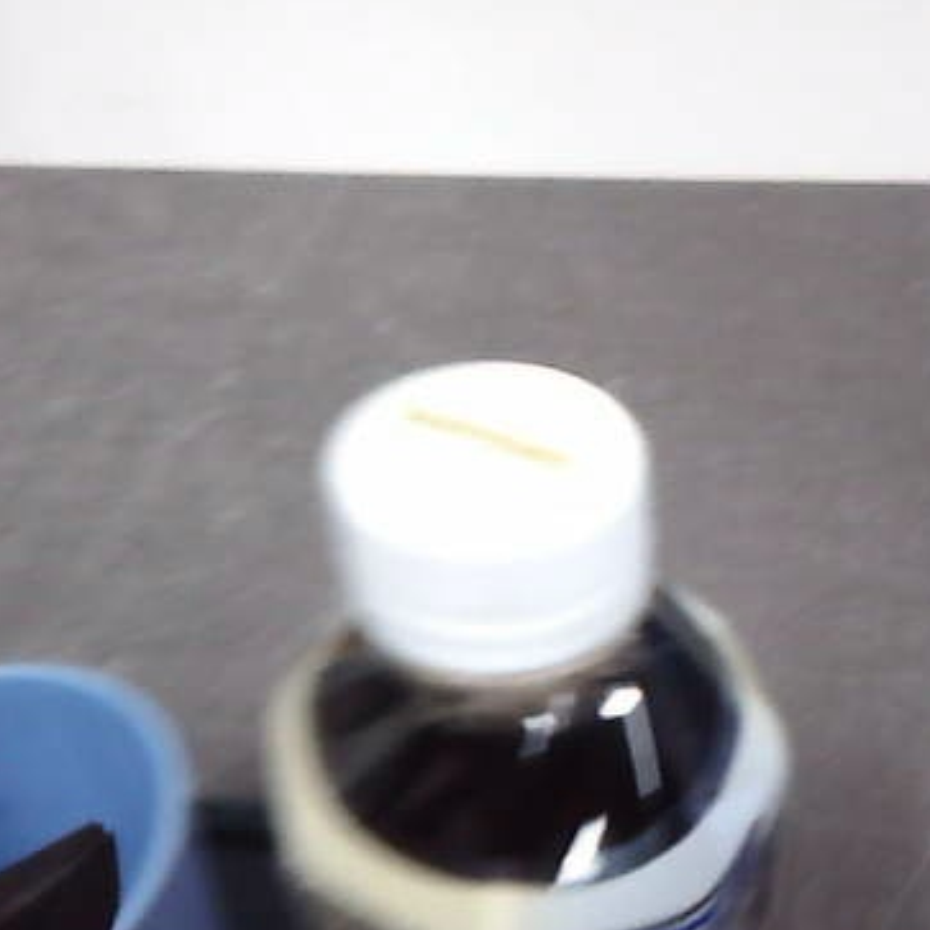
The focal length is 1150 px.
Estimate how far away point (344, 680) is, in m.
0.129
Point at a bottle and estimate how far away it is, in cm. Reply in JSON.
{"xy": [531, 757], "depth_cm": 11.7}
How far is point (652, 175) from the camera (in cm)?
61.8
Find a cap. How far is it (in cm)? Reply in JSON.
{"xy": [488, 482], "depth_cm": 10.8}
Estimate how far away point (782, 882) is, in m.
0.308
